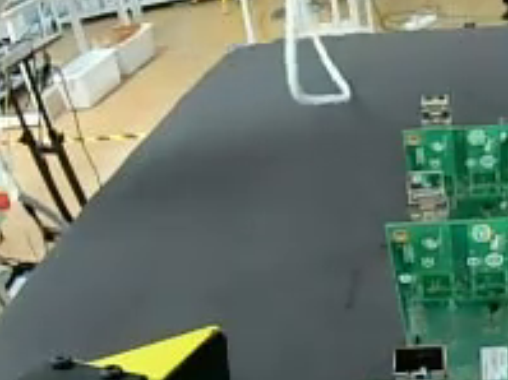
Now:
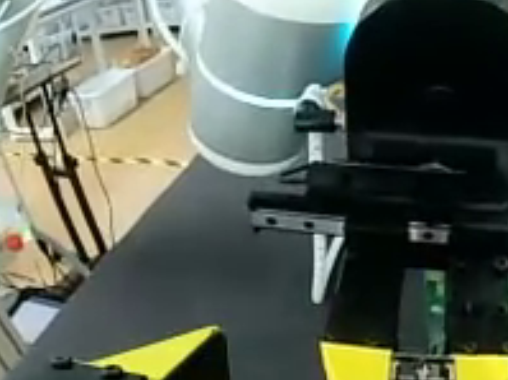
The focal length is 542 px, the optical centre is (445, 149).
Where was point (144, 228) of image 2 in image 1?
[129, 170]
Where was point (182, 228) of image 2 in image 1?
[167, 165]
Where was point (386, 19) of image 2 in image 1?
moved
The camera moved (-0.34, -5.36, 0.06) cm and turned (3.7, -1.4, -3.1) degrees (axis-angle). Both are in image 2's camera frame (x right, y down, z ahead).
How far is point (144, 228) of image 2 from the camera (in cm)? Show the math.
In image 1: (129, 170)
Lens distortion: too large to triangulate
Depth by eye ≈ 57.0 cm
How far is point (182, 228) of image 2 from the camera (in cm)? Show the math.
In image 1: (167, 165)
Lens distortion: too large to triangulate
Depth by eye ≈ 56.9 cm
